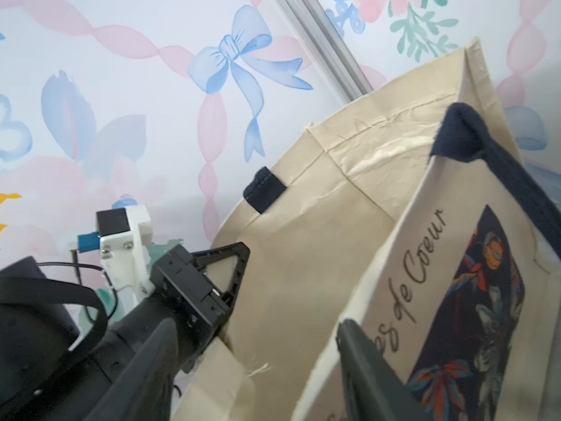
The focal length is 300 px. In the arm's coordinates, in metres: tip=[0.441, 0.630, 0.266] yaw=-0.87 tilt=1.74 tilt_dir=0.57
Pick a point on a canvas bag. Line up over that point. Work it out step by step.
Canvas bag: at (350, 173)
Spot straight below the gripper: (307, 379)
Error right in the image ≈ 0.058 m
Error up in the image ≈ 0.191 m
Image right, in the arm's axes = (cos(yaw), sin(yaw)) = (cos(-0.87), sin(-0.87)) = (0.645, -0.764)
Image up, in the arm's axes = (-sin(yaw), cos(yaw)) = (0.764, 0.645)
Move = error right × image right + error up × image up = 0.058 × (0.645, -0.764) + 0.191 × (0.764, 0.645) = (0.183, 0.079) m
Target = tip + move = (0.441, 0.630) + (0.183, 0.079) = (0.624, 0.709) m
Length of the move = √(0.183² + 0.079²) = 0.199 m
Lined up to begin with (within 0.02 m)? 0.199 ≥ 0.02, so no
